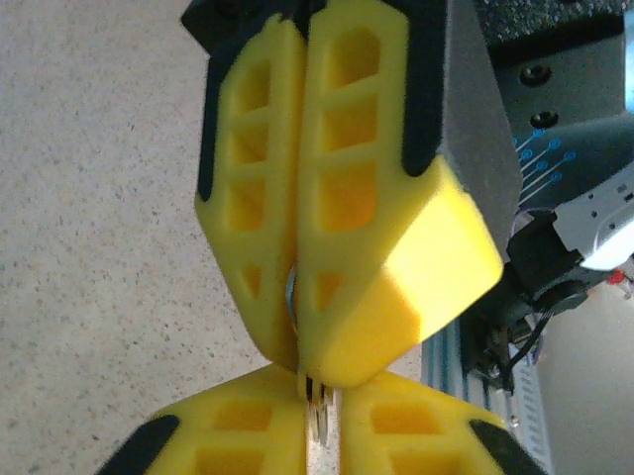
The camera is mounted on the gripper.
Query: dist the key seen at (317,414) to the tabletop seen at (89,199)?
1: 6.7 in
2: 11.9 in
Result: 2
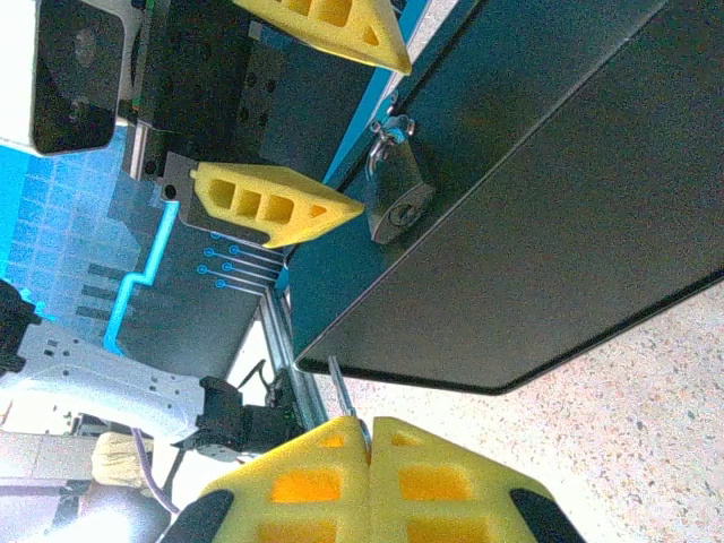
Query: dist the spot at pixel (485,147) to the box seen at (543,226)?
1: 0.9 in
2: 0.5 in
3: 3.2 in
4: 1.7 in
Result: 4
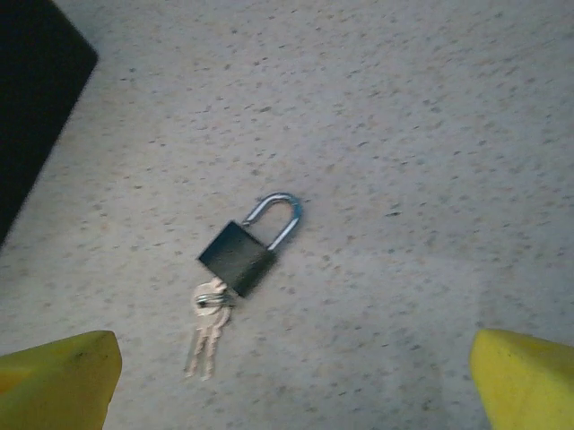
Query: dist the speckled worktop seen at (430,134) to the padlock seen at (238,256)?
1: 7.7 in
2: 5.0 in
3: 3.3 in
Result: 2
